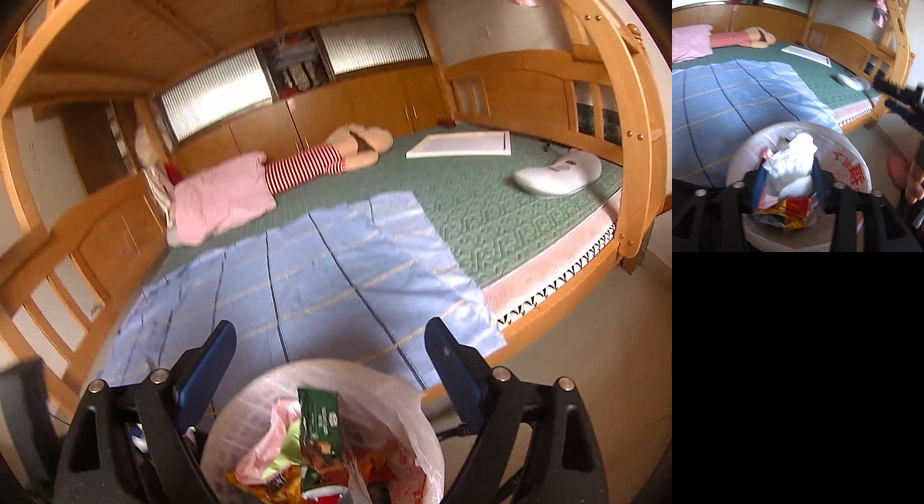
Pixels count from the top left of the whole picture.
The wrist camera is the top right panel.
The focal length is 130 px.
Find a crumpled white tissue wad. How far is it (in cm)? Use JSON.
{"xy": [793, 164], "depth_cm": 10.7}
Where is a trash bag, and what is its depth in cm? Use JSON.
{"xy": [848, 159], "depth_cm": 27.2}
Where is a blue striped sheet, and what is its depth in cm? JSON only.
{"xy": [699, 111], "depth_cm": 35.0}
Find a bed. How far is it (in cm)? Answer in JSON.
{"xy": [814, 78], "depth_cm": 76.1}
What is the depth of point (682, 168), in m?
0.22
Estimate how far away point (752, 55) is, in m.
0.83
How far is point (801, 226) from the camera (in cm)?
20.8
